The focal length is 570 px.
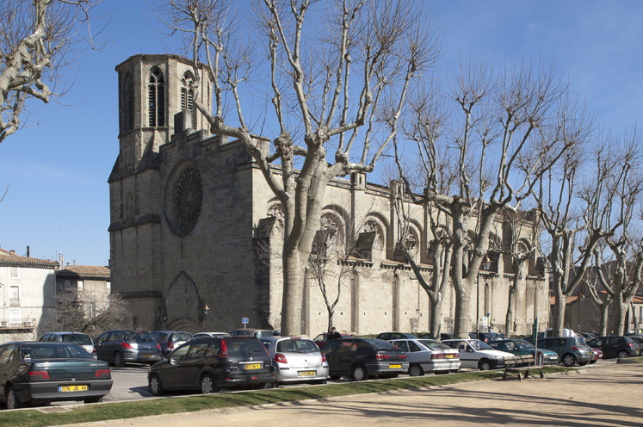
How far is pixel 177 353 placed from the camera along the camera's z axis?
13.2m

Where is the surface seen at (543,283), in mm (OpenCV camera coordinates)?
(21960, 6937, 56648)

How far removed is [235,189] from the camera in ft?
108

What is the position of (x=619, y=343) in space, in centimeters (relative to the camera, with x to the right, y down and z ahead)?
(1546, 672, 2973)

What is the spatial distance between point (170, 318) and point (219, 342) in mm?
26069

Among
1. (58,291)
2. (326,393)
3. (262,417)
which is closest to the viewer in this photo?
(262,417)

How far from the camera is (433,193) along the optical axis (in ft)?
74.1

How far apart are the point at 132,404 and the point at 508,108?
1713cm

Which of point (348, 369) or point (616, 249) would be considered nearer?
point (348, 369)

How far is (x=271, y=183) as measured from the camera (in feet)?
48.8

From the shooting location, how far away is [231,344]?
12.5 metres

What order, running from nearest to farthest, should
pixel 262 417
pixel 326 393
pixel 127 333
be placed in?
pixel 262 417, pixel 326 393, pixel 127 333

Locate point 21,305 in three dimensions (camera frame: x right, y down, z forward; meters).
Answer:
(-24.18, 7.38, 46.05)

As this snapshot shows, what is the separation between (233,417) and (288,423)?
1185mm

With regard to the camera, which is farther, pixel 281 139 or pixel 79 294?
pixel 79 294

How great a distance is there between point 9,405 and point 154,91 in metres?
33.7

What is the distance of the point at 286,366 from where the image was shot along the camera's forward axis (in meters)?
13.8

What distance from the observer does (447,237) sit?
27.3m

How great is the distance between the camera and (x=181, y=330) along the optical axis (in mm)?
36756

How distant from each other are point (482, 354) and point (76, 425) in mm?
15129

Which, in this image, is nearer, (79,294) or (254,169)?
(254,169)

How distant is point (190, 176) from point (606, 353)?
87.0 ft

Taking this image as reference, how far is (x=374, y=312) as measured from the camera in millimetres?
36558
